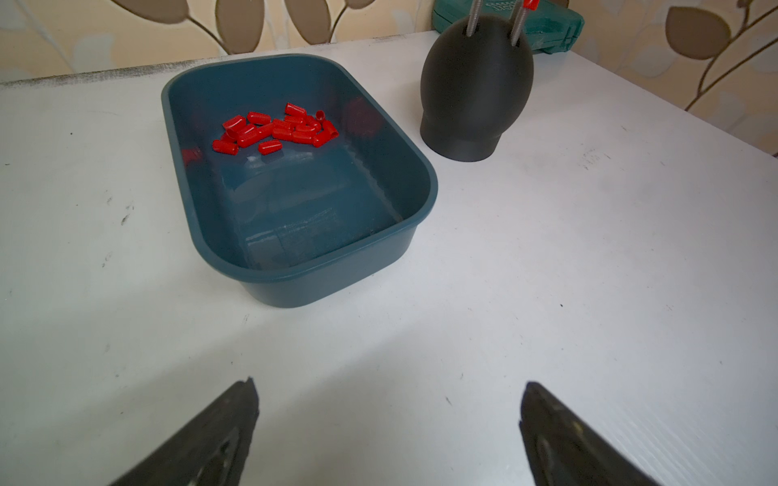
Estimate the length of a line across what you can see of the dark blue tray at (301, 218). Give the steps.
Real span ~ 16.4 cm
Opposite edges: (182, 201), (417, 147)
Apparent span = sqrt((417 - 182)**2 + (201 - 147)**2) = 241 px
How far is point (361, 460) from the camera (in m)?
0.157
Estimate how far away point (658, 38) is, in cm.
51.3
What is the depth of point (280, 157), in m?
0.291
